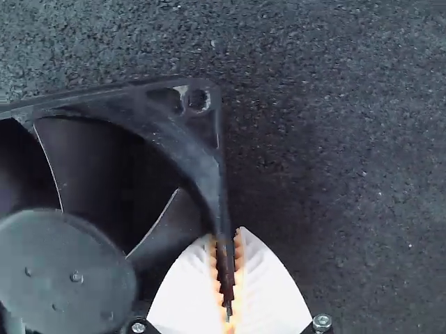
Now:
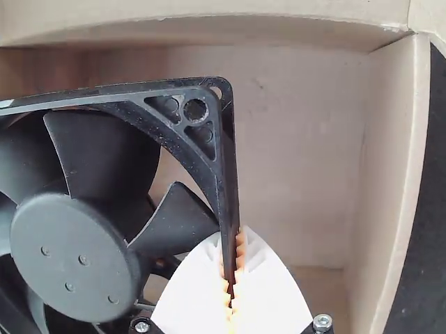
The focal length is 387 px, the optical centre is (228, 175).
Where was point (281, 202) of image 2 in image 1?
out of view
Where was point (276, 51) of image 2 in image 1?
out of view
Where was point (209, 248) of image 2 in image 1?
moved
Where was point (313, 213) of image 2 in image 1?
out of view
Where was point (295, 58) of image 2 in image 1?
out of view
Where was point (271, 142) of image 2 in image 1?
out of view
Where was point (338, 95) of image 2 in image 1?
out of view
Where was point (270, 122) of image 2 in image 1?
out of view
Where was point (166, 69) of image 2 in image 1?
out of view
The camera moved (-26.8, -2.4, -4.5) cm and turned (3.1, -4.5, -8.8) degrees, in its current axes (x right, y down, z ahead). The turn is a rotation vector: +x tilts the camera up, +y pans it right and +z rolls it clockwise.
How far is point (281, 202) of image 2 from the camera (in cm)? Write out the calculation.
In image 1: out of view, so can't triangulate
Estimated depth ≈ 21.2 cm
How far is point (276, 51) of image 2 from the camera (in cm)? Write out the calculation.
In image 1: out of view, so can't triangulate
Estimated depth ≈ 19.4 cm
